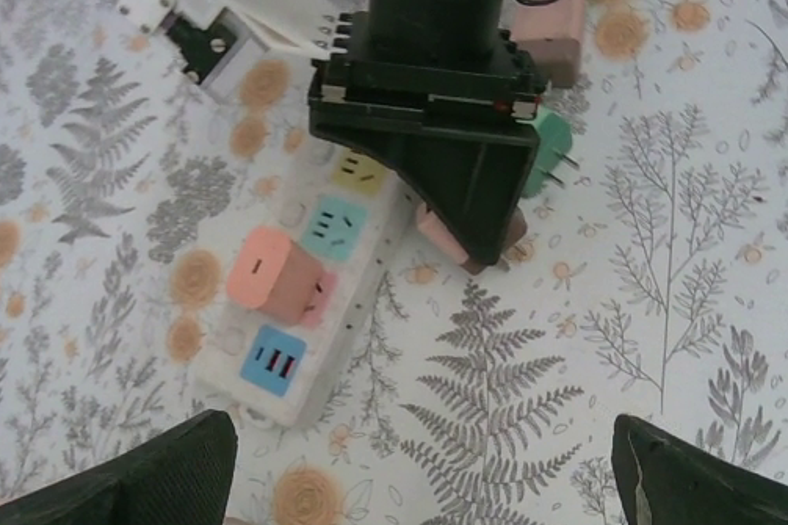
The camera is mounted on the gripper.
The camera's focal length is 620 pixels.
If I wanted my jaws lined up with the blue USB block at [273, 359], how far would I slide sideways, in centimeters? No need to be exact. Spell it out. nine centimetres to the left
Still short of the strip at [364, 270] after the jaws advance 9.9 centimetres straight ahead? Answer yes or no. yes
The blue USB block at [273, 359]: how far in front of the fingers, along the direction the hand points, in centimeters? No need to be exact. Spell it out. fourteen centimetres
left or right for the strip at [364, 270] left
